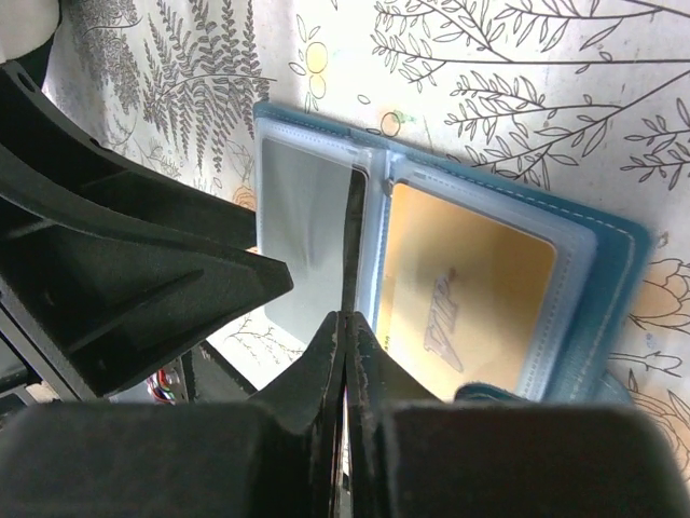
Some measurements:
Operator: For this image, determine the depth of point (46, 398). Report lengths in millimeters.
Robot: about 157 mm
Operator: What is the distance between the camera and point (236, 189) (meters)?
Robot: about 0.244 m
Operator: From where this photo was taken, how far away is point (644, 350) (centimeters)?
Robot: about 11.2 cm
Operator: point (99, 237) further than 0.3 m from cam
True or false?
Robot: false
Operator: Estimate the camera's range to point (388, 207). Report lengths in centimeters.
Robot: about 15.6 cm
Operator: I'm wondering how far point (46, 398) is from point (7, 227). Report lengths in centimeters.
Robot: about 6.2 cm
